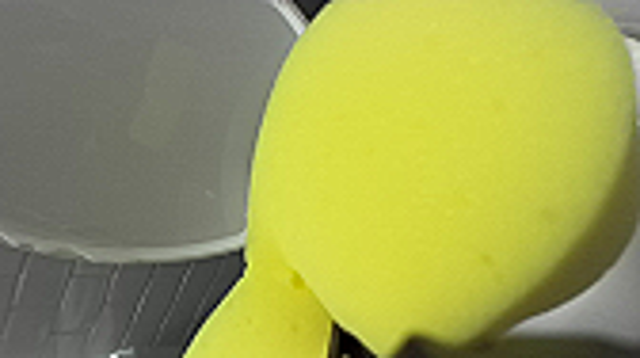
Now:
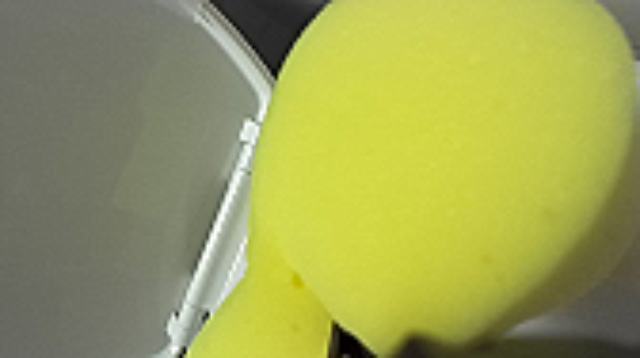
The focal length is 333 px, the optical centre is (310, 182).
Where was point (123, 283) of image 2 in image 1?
[219, 179]
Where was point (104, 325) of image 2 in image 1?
[206, 207]
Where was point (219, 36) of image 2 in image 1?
[283, 11]
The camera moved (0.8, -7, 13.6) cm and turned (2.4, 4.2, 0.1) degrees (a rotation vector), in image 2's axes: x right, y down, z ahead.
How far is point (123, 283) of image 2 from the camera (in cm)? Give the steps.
Match in image 1: (219, 179)
Lens distortion: small
With the camera's turn undone = (219, 179) rotated by (-2.4, -4.2, -0.1) degrees = (192, 193)
Disparity in y = 193 - 283 = -90 px
Pixels from centre = 193 - 182 = 11 px
Depth = (focal length * move down - pixels from centre * move ahead) / disparity = (333 * (-7) - 11 * 13.6) / (-90) = (-2331 - 149.6) / (-90) = -2480.6 / (-90) = 27.6 cm
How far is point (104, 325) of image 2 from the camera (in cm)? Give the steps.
Match in image 1: (206, 207)
Lens distortion: small
With the camera's turn undone = (206, 207) rotated by (-2.4, -4.2, -0.1) degrees = (178, 222)
Disparity in y = 222 - 325 = -103 px
Pixels from centre = 222 - 182 = 40 px
Depth = (focal length * move down - pixels from centre * move ahead) / disparity = (333 * (-7) - 40 * 13.6) / (-103) = (-2331 - 544) / (-103) = -2875 / (-103) = 27.9 cm
